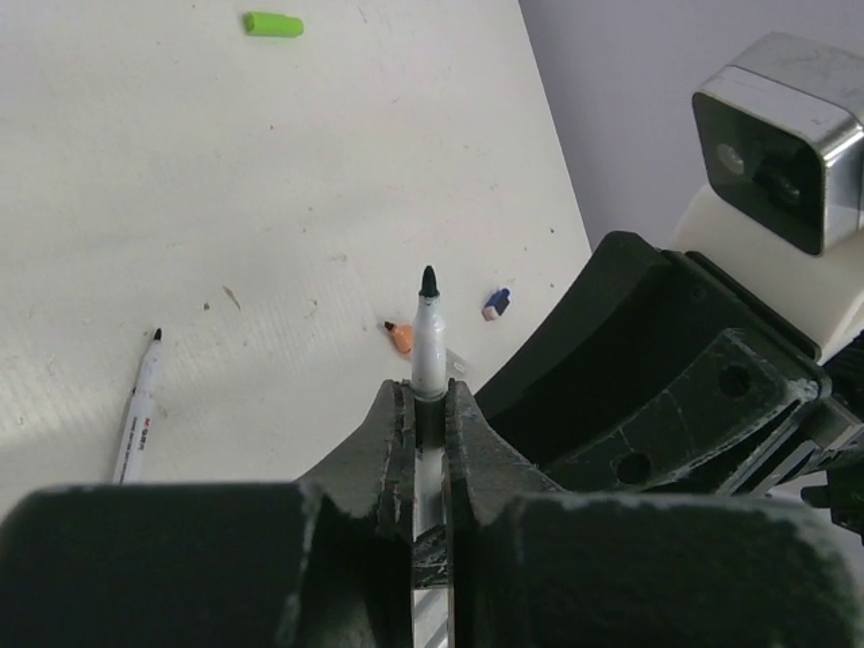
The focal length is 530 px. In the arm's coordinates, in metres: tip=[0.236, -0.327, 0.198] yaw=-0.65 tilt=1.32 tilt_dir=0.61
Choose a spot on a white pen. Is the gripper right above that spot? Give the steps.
White pen: pixel (137, 428)
Where the gripper would land: (164, 432)
Offset right in the image ≈ -0.016 m
Offset up in the image ≈ 0.000 m
Image right, in the arm's axes = (cos(yaw), sin(yaw)) = (cos(-0.65), sin(-0.65)) = (0.796, -0.605)
Image up, in the arm's axes = (-sin(yaw), cos(yaw)) = (0.605, 0.796)
Move = offset right × image right + offset up × image up = -0.016 × (0.796, -0.605) + 0.000 × (0.605, 0.796) = (-0.013, 0.010) m
Goal = tip + move = (0.236, -0.327) + (-0.013, 0.010) = (0.223, -0.317) m
Length of the move = √((-0.013)² + 0.010²) = 0.016 m
Lined up (within 0.02 m)? 0.016 < 0.02, so yes
